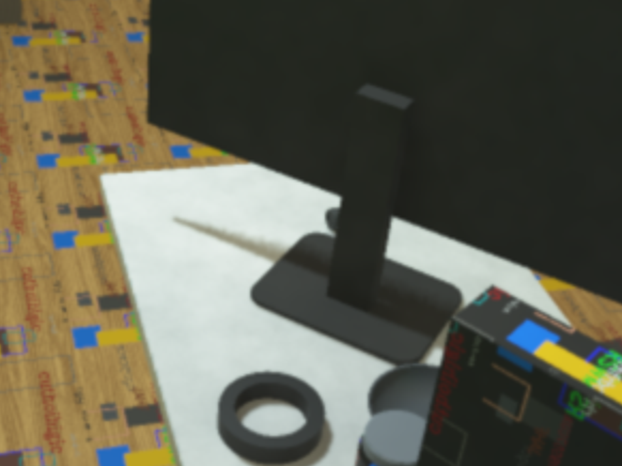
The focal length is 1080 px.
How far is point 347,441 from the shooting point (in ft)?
3.59

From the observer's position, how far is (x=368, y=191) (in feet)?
3.82

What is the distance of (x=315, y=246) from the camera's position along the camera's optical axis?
1346mm

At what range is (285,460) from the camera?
105.6cm

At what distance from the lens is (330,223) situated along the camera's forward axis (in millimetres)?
1389

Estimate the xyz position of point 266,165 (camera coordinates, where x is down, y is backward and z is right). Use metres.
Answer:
(-0.078, -1.252, -0.052)

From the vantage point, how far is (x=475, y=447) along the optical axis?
805 millimetres

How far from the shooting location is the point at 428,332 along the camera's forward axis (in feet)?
4.04

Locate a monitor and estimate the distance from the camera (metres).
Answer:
(428, 65), 1.087 metres

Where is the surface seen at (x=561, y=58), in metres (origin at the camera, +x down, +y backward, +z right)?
(-0.164, -1.017, 0.236)

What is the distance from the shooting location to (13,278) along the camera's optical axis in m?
2.71
